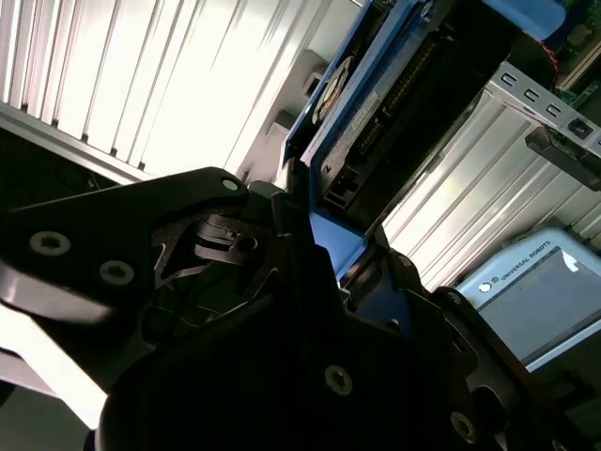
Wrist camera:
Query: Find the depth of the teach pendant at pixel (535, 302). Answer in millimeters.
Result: 550 millimeters.
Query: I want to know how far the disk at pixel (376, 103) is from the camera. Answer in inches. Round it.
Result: 5 inches.
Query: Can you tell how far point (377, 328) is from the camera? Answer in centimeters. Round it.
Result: 9 centimeters.
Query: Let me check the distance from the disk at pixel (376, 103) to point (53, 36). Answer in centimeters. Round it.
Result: 47 centimeters.
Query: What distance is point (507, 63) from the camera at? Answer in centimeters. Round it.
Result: 26 centimeters.
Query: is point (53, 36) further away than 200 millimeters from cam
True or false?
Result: True.
